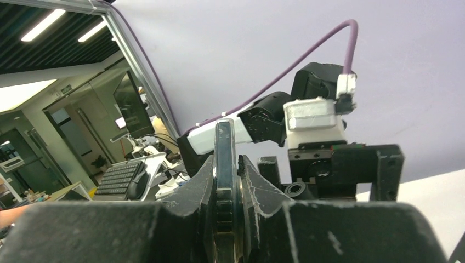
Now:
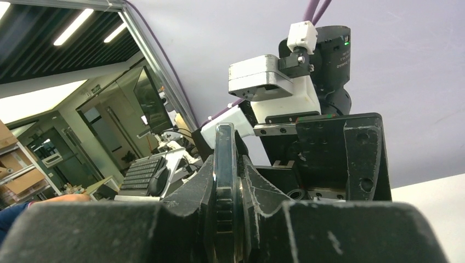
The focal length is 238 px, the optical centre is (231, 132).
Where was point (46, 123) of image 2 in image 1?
[7, 123]
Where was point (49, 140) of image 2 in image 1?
[8, 142]
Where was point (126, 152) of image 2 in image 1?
[97, 157]
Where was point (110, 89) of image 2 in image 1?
[82, 90]
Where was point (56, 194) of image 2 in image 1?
[15, 201]
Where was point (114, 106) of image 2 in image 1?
[86, 107]
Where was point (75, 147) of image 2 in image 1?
[40, 150]
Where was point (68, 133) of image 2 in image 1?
[32, 135]
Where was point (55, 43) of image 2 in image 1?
[23, 39]
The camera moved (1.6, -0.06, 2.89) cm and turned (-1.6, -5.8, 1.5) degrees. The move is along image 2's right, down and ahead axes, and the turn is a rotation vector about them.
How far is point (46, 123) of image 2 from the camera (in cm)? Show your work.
Match in image 1: (7, 123)
Lens distortion: small
Corrected for the turn = (7, 123) rotated by (1.6, 5.8, -1.5) degrees = (48, 122)
Disparity in x = 48 - 46 = 2 px, too small to triangulate
Depth: about 520.7 cm
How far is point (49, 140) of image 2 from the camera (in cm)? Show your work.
Match in image 1: (8, 142)
Lens distortion: small
Corrected for the turn = (8, 142) rotated by (1.6, 5.8, -1.5) degrees = (50, 140)
Disparity in x = 50 - 49 = 1 px, too small to triangulate
Depth: about 521.5 cm
